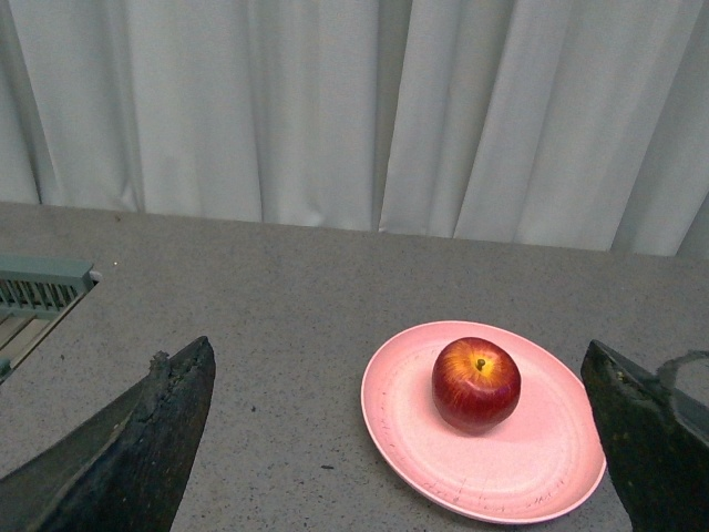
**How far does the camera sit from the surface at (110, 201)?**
76.6 centimeters

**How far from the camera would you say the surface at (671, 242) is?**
72.5 centimeters

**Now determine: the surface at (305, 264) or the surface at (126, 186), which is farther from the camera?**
The surface at (126, 186)

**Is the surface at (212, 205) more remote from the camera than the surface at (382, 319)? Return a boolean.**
True

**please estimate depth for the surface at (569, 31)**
57.4 centimeters

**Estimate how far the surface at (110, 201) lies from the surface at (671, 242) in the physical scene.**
95.5 centimeters

